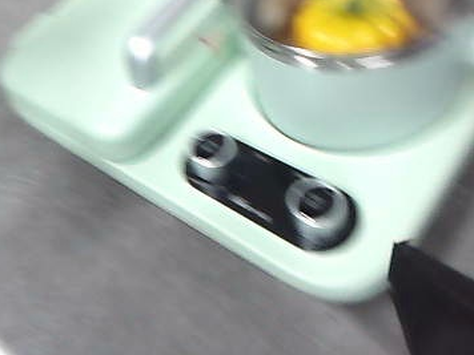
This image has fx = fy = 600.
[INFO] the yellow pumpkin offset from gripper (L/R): Right 13.0 centimeters
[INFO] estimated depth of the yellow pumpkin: 42.7 centimeters
